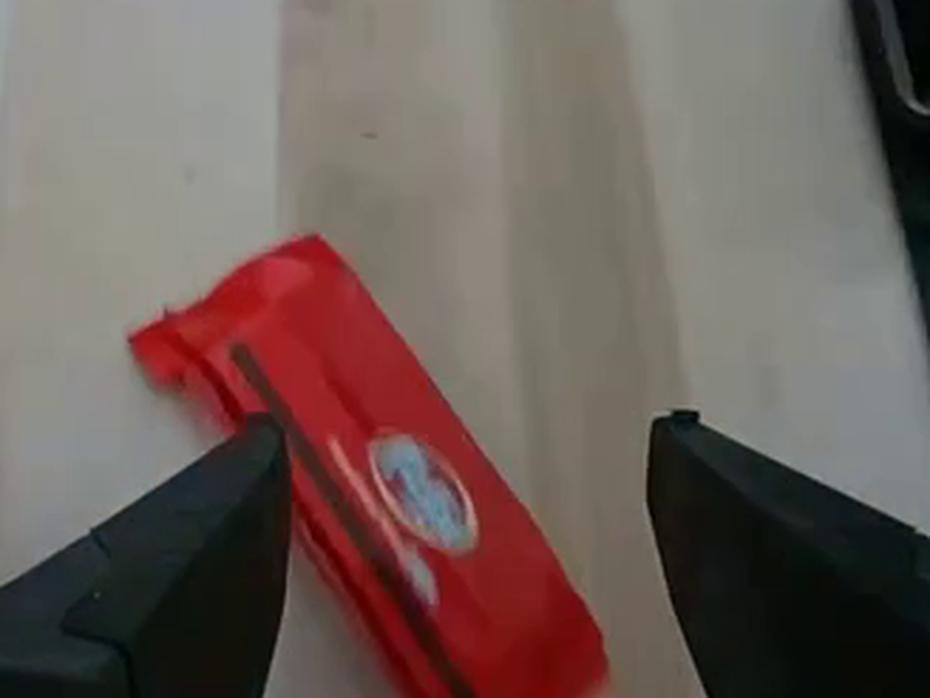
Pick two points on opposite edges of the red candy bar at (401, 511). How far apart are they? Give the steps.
True span ≈ 3.0 cm
Edges: (321, 574), (481, 451)
Span in pixels = √((481 − 321)² + (574 − 451)²) = 202 px
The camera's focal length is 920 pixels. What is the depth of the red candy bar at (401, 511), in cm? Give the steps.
Distance = focal length × true span ÷ span in pixels = 920 × 3.0 ÷ 202 = 13.7 cm
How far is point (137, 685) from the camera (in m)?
0.06
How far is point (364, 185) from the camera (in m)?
0.17
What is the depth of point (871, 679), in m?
0.07
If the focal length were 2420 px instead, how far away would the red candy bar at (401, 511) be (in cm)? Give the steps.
Distance = focal length × true span ÷ span in pixels = 2420 × 3.0 ÷ 202 = 35.9 cm
